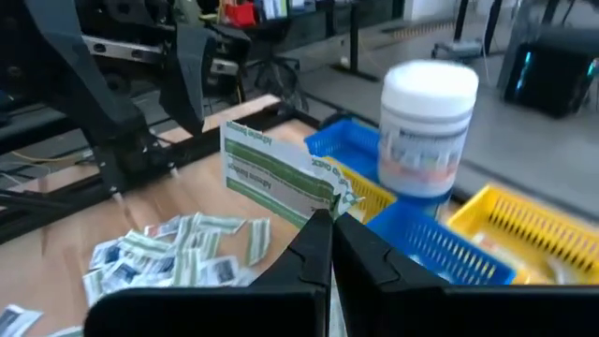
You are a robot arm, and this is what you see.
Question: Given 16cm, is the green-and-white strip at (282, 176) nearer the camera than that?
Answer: Yep

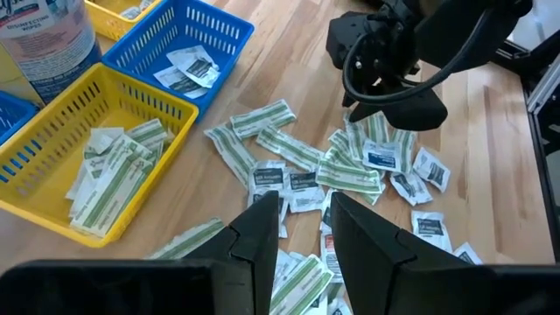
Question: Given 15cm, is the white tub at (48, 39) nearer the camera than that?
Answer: Nope

